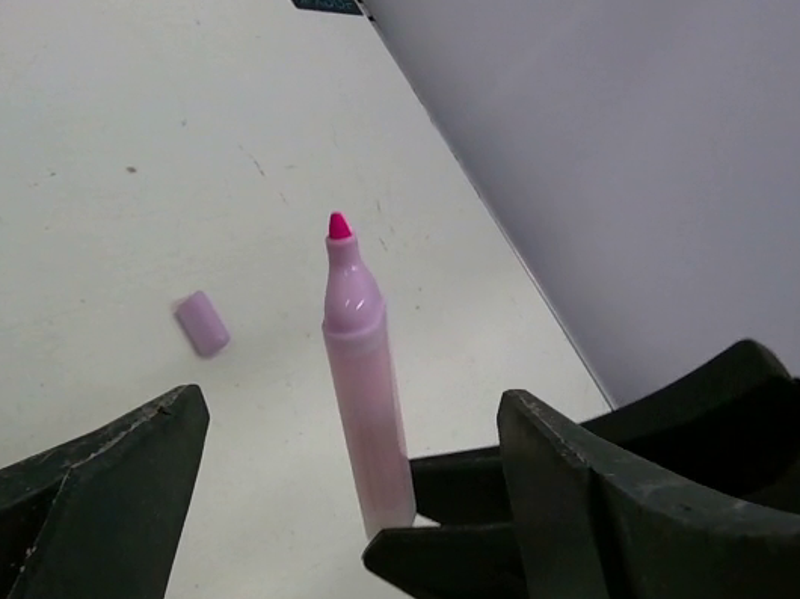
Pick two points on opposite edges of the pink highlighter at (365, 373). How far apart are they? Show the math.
True size ~ 1.5 cm
Edge pixels: (333, 378), (393, 369)
Size in pixels = sqrt((393 - 333)**2 + (378 - 369)**2) = 61 px
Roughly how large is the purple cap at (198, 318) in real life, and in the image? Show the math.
True size ~ 4.1 cm
Edge pixels: (187, 298), (217, 351)
Size in pixels = sqrt((217 - 187)**2 + (351 - 298)**2) = 61 px
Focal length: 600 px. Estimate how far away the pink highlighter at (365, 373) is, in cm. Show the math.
Depth = focal length * true size / size in pixels = 600 * 1.5 / 61 = 14.8 cm
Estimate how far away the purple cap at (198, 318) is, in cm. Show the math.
Depth = focal length * true size / size in pixels = 600 * 4.1 / 61 = 40.3 cm
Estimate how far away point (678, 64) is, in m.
0.568
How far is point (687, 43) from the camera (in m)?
0.559
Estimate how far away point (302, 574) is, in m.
0.384
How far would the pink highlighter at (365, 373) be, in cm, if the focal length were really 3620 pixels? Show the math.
Depth = focal length * true size / size in pixels = 3620 * 1.5 / 61 = 89.0 cm
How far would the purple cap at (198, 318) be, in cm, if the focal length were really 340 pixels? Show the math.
Depth = focal length * true size / size in pixels = 340 * 4.1 / 61 = 22.9 cm
